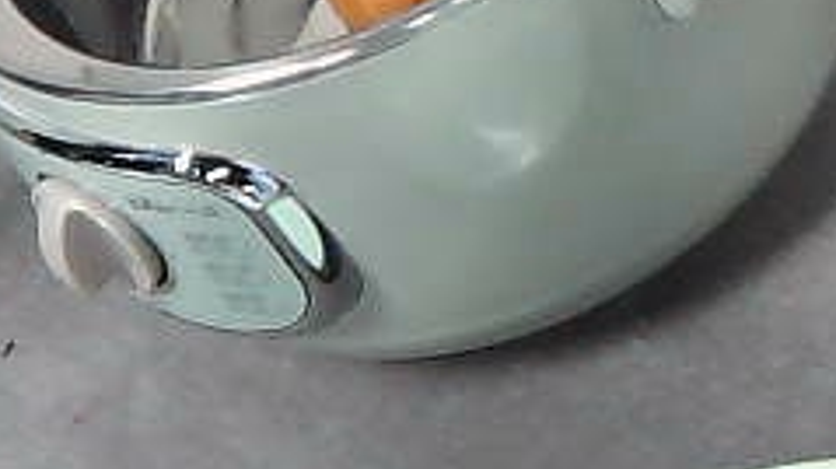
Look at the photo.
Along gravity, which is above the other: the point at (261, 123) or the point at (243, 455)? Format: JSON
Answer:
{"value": "point at (261, 123)"}
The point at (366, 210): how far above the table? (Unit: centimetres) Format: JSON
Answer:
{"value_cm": 8.8}
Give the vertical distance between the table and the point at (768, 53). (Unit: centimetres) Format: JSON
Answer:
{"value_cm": 6.7}
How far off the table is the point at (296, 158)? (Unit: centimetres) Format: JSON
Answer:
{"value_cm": 10.9}
